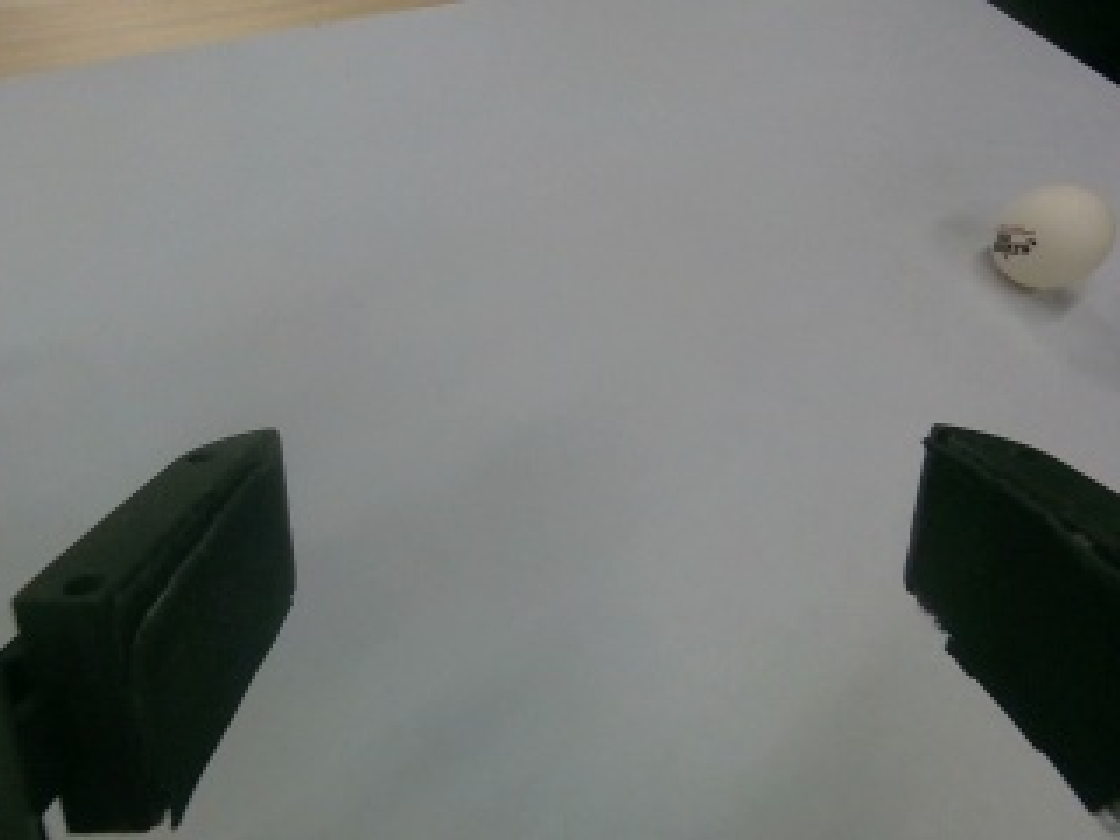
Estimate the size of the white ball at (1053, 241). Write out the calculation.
Actual span ≈ 3.8 cm
Edge pixels: (1037, 289), (1072, 187)
Apparent span = sqrt((1072 - 1037)^2 + (289 - 187)^2) = 108 px
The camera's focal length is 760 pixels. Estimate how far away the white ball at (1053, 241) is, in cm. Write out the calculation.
Depth = focal length * actual span / apparent span = 760 * 3.8 / 108 = 26.7 cm
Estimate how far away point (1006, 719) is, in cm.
19.9
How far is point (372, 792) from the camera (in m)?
0.163
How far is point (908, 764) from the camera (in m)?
0.188
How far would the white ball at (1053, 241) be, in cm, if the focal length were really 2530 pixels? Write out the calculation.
Depth = focal length * actual span / apparent span = 2530 * 3.8 / 108 = 89.0 cm
